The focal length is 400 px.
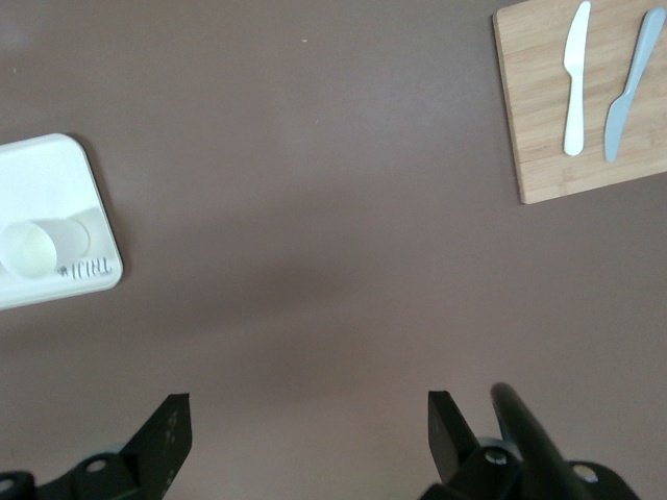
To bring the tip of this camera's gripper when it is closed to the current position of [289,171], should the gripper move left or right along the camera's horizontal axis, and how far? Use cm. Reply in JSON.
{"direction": "left", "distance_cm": 5.2}

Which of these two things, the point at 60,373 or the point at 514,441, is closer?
the point at 514,441

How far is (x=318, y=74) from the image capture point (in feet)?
1.670

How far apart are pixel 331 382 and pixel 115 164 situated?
0.441 metres

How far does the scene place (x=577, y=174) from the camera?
1.688ft

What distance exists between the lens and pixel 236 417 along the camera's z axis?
2.092 ft

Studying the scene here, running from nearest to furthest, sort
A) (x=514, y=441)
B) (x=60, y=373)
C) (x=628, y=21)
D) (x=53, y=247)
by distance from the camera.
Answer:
1. (x=514, y=441)
2. (x=628, y=21)
3. (x=53, y=247)
4. (x=60, y=373)

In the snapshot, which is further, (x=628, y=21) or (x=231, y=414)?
(x=231, y=414)

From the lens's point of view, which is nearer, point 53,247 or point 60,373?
point 53,247

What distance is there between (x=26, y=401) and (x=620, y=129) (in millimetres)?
955

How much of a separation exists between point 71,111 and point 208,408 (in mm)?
473

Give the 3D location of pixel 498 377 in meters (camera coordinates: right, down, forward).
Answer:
(0.244, 0.189, 0.601)

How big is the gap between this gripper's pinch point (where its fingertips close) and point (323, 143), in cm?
41.8

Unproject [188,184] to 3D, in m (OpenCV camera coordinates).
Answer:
(-0.202, -0.091, 0.550)

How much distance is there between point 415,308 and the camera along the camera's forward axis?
22.86 inches

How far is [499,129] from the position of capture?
0.516 meters

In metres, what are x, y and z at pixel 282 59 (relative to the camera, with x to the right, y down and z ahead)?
(-0.067, -0.242, 0.507)

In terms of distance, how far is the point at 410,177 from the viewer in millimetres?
536

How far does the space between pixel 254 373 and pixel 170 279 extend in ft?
0.621

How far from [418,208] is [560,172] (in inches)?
7.27

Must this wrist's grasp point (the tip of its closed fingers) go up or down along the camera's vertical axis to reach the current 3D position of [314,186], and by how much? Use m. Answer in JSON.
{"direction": "up", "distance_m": 0.147}

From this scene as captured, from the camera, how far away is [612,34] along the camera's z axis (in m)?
0.475

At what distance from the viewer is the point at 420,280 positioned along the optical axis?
570 millimetres

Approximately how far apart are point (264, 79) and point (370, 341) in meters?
0.389

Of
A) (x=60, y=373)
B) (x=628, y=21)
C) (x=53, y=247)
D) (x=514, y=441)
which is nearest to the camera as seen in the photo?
(x=514, y=441)

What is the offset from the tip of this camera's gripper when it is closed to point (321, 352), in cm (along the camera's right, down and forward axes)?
(-1.1, 9.1, 44.0)

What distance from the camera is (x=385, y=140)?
525 millimetres
